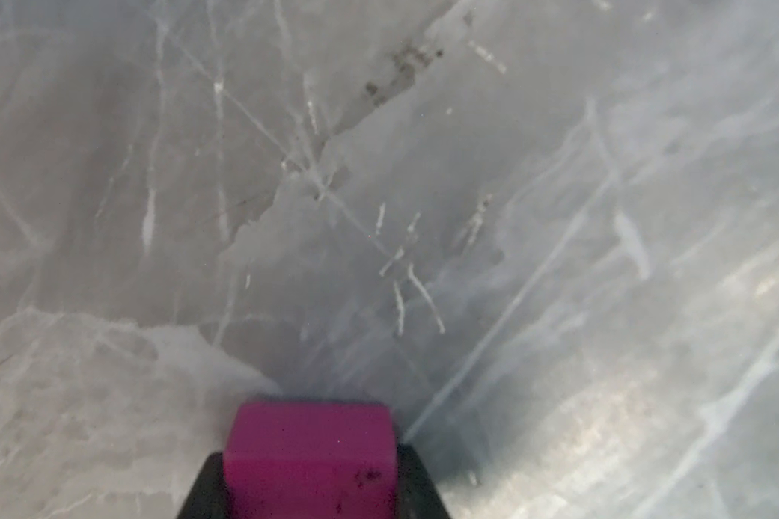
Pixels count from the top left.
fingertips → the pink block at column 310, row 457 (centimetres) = 1.6
